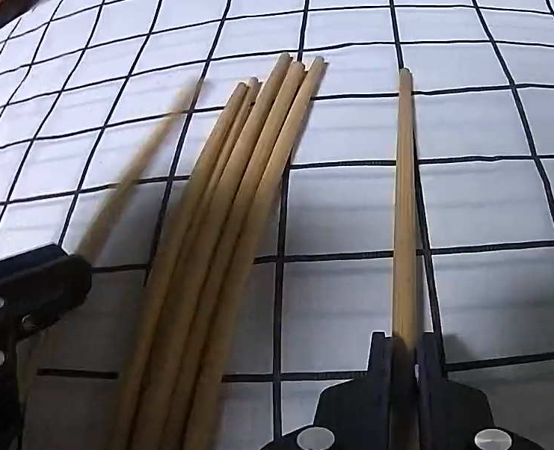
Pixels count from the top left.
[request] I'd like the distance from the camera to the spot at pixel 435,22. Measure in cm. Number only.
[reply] 21.2
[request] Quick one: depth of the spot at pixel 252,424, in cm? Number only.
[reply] 12.1
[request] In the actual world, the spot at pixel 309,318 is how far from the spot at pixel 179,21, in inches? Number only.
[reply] 8.0
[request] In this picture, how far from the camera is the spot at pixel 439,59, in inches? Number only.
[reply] 7.6
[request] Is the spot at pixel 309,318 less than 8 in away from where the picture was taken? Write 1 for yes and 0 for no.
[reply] 1
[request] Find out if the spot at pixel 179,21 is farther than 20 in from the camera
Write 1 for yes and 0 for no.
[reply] 0
